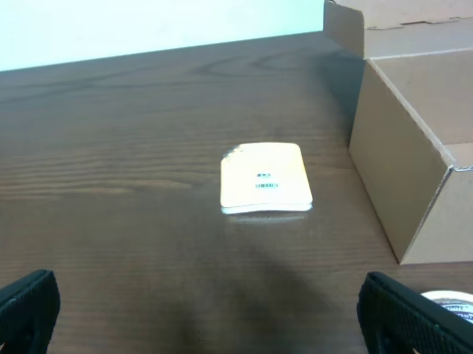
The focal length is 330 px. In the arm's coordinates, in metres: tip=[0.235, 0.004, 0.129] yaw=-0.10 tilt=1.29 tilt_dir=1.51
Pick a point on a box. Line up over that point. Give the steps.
Box: at (437, 148)
Where the gripper would land: below the picture
Error right in the picture ~ 0.125 m
Error up in the picture ~ 0.094 m
Picture right, in the arm's axes = (cos(yaw), sin(yaw)) = (cos(-0.10), sin(-0.10)) = (0.995, -0.100)
Picture up, in the arm's axes = (-sin(yaw), cos(yaw)) = (0.100, 0.995)
Move = error right * picture right + error up * picture up = 0.125 * (0.995, -0.100) + 0.094 * (0.100, 0.995) = (0.134, 0.081) m
Goal = tip + move = (0.235, 0.004) + (0.134, 0.081) = (0.369, 0.085) m
Length of the move = sqrt(0.134**2 + 0.081**2) = 0.157 m
Already lined up (within 0.02 m)? 0.157 >= 0.02, so no
